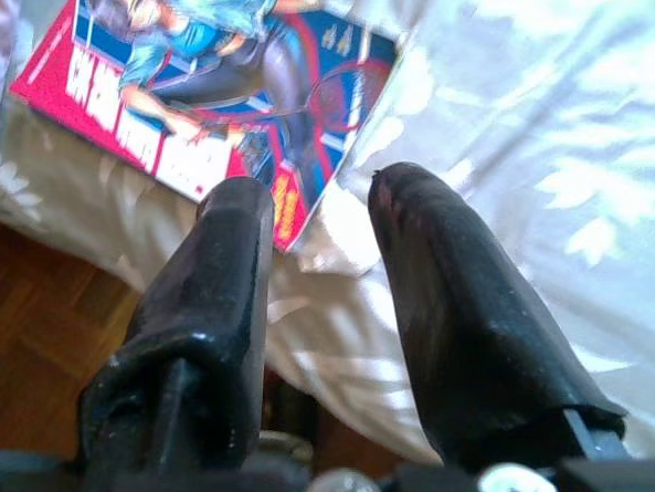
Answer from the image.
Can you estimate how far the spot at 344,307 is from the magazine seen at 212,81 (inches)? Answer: 6.4 inches.
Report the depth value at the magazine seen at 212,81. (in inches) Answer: 10.7 inches.
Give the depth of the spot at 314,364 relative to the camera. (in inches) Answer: 11.3 inches.
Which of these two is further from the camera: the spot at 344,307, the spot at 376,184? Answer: The spot at 344,307.
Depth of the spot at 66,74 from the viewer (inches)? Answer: 10.7 inches.
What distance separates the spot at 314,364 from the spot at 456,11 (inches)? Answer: 9.8 inches.
